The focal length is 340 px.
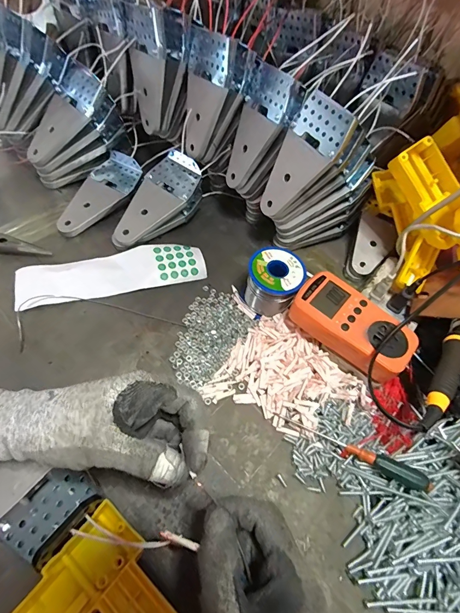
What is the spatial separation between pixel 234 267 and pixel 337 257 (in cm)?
16.1

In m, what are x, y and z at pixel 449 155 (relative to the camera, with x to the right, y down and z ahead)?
(0.279, -0.191, 0.426)

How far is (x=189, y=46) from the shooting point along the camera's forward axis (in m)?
0.399

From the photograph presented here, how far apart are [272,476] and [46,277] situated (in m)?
0.334

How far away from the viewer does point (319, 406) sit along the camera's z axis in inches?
13.89

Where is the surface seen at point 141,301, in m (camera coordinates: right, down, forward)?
(-0.107, -0.006, 0.403)

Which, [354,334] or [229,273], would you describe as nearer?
[354,334]

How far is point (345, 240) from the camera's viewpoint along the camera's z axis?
510 mm

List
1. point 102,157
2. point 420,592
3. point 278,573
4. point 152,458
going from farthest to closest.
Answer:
point 102,157 → point 420,592 → point 152,458 → point 278,573

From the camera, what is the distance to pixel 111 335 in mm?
377

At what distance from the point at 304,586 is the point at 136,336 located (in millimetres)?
276

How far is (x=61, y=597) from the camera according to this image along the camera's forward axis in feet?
0.821

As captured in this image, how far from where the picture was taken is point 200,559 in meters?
0.194

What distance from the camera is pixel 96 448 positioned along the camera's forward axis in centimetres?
20.5

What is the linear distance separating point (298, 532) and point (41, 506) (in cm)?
21.8

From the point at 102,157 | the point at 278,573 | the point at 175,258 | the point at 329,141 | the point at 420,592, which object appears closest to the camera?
the point at 278,573

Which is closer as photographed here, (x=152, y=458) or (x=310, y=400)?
(x=152, y=458)

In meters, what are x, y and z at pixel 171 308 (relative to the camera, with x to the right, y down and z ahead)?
(-0.071, 0.003, 0.403)

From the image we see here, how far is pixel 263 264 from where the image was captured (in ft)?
1.247

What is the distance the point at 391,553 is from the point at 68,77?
25.90 inches

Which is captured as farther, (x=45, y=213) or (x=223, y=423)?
(x=45, y=213)

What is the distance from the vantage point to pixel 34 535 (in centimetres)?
25.1

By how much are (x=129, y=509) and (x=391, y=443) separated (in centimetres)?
25.6
